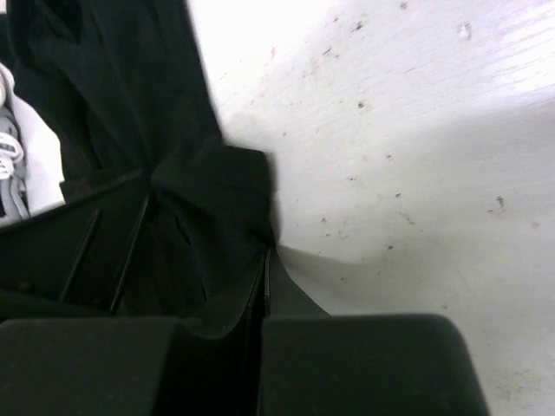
Query: Now determine: the spot at x=109, y=98 or the spot at x=2, y=104, which is farther from the camera?
Result: spot at x=2, y=104
Query: Depth of the spot at x=512, y=270 from the viewer (centimeters)?
Result: 8.9
Query: Determine whether the spot at x=314, y=62 is located at a distance greater than 20 cm from the camera. Write 1 for yes and 0 for no.
Result: 0
Query: I need to know: is the spot at x=149, y=99 over 40 cm from the camera? Write 1 for yes and 0 for no.
Result: 0
Query: What's the spatial distance between the spot at x=314, y=62 and the spot at x=512, y=270 (centimeters)?
Result: 8.7
